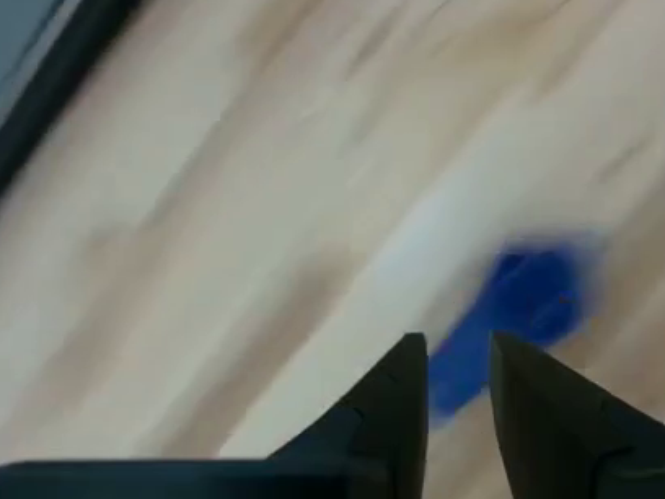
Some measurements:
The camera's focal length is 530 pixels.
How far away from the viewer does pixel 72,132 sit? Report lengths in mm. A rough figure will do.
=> 382 mm.
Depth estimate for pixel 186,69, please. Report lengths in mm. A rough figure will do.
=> 354 mm.
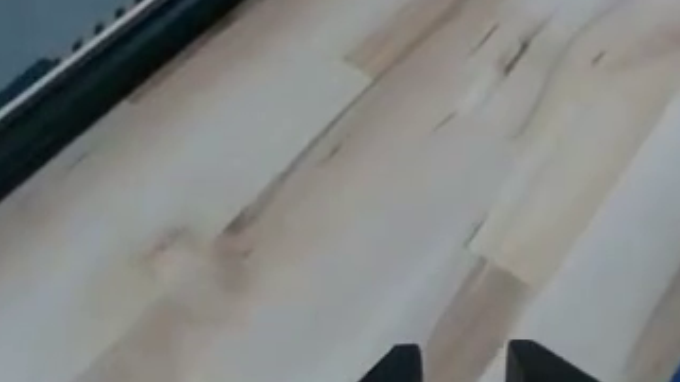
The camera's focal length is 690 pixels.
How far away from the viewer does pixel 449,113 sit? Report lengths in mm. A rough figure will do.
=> 348 mm.
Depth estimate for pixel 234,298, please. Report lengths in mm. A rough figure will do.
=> 298 mm.
